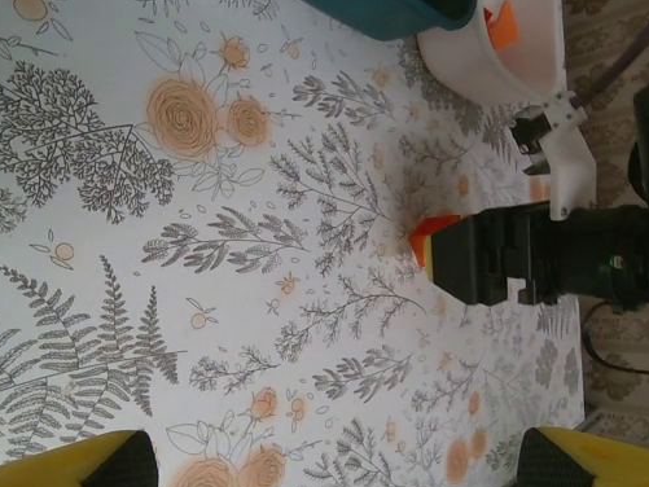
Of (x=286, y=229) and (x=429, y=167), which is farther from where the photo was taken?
(x=429, y=167)

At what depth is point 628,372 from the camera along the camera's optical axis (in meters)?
0.699

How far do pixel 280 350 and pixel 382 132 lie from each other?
184 millimetres

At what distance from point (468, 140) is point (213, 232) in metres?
0.304

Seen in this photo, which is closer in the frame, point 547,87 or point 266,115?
point 266,115

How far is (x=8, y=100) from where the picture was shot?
8.02 inches

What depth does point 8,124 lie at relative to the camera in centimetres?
20.3

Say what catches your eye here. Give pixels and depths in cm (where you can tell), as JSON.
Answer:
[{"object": "orange lego", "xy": [424, 232]}, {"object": "white tub", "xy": [491, 61], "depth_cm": 38.7}]

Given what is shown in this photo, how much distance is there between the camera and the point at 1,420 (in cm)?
19.2

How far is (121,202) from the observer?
23.4cm

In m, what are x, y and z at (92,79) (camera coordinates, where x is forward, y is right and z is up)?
(0.229, -0.104, 0.073)

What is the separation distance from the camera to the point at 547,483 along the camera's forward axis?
8.0 centimetres

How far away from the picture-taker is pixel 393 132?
0.394 m

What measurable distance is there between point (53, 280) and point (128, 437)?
0.150m

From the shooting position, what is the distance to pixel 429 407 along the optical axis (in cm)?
40.5

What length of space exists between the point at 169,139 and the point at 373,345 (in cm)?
19.8

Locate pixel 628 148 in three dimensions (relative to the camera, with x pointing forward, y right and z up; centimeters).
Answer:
(70.9, 42.9, 13.4)

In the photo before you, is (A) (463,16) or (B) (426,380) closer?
(A) (463,16)
